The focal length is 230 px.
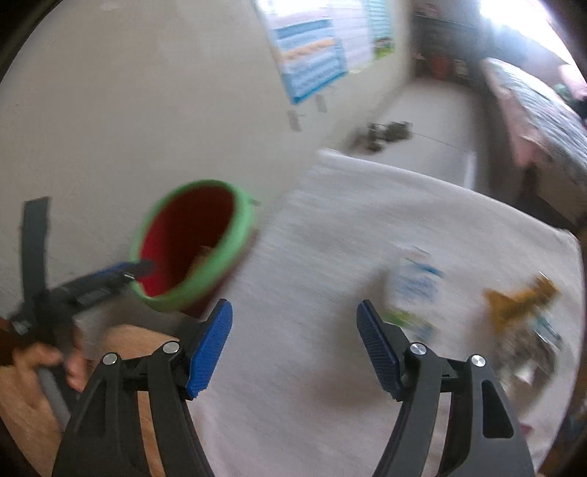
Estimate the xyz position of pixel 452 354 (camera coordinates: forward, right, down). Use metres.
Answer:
(0.168, 0.161, 0.107)

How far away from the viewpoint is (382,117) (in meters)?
1.155

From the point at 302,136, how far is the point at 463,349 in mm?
790

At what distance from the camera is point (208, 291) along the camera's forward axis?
0.264 m

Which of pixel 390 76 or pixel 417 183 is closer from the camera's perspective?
pixel 417 183

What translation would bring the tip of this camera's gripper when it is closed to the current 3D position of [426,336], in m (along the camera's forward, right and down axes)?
(0.028, 0.111, 0.037)

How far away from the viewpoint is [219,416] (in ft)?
0.632

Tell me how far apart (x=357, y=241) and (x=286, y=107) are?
58.8cm

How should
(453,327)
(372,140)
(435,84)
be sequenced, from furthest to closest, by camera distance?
(435,84) → (372,140) → (453,327)

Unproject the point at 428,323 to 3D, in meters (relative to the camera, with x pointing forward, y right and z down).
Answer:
(0.162, 0.116, 0.064)

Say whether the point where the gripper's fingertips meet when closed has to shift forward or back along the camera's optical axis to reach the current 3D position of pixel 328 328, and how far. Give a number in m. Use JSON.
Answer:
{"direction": "forward", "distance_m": 0.092}

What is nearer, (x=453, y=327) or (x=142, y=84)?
(x=453, y=327)

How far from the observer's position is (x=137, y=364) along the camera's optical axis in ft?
0.214

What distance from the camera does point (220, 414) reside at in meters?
0.194

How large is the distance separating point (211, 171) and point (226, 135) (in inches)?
4.09

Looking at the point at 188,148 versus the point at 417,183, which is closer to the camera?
the point at 417,183

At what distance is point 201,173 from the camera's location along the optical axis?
52.3cm

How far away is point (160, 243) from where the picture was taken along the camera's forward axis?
40.1 cm

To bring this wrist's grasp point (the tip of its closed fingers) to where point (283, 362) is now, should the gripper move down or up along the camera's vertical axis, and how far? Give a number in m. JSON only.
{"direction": "down", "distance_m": 0.081}

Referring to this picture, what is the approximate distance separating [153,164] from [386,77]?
4.717ft

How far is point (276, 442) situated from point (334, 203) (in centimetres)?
30.2

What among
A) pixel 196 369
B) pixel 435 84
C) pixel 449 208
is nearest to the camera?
pixel 196 369

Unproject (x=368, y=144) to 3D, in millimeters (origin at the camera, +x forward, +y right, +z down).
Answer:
(1037, 385, -545)

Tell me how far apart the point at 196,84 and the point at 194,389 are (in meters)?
0.568

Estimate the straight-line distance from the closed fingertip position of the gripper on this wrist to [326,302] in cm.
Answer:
11.5

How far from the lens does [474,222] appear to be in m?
0.230

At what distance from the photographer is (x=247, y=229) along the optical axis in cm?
29.8
